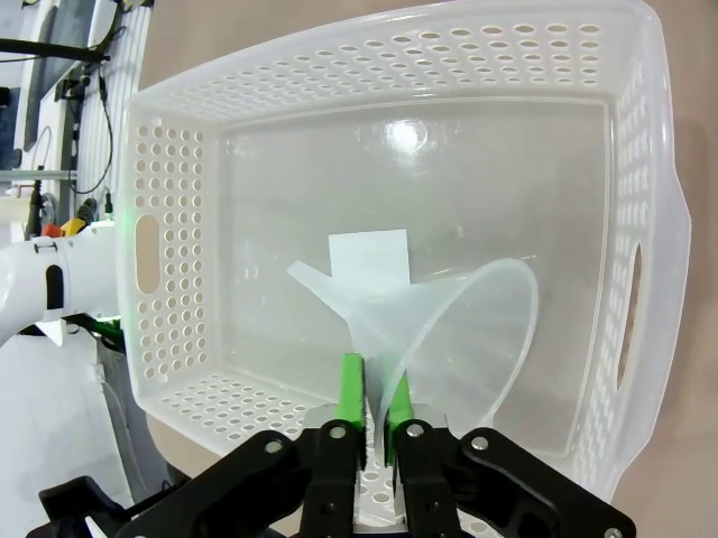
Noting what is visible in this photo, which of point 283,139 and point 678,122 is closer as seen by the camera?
point 678,122

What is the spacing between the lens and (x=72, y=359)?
2113mm

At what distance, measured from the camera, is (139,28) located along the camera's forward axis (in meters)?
0.571

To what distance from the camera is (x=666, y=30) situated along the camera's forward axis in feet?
0.430

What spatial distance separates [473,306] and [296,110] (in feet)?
0.518

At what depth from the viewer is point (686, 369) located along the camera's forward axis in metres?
0.150

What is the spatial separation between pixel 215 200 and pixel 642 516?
0.357m

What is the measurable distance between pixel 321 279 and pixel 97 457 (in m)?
3.008

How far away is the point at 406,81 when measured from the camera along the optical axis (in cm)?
18.4

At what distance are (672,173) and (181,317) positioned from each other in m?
0.300

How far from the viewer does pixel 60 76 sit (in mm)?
660

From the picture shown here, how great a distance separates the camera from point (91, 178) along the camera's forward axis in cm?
68.8

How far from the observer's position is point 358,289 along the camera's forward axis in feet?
0.776

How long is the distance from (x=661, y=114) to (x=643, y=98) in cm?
1.3

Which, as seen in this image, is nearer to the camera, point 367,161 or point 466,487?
point 466,487

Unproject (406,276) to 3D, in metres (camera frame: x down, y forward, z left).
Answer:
(0.000, 0.221, -0.025)

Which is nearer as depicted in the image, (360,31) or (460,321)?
(360,31)

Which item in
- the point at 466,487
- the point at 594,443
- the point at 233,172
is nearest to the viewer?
the point at 466,487

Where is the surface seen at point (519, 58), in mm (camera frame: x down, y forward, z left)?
(-89, 141, -65)

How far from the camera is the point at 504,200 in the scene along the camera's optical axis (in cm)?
18.9

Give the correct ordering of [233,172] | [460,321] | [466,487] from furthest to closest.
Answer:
[233,172] → [460,321] → [466,487]

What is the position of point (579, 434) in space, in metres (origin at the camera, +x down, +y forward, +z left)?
(0.083, 0.180, -0.115)

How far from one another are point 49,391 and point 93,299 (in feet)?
7.501
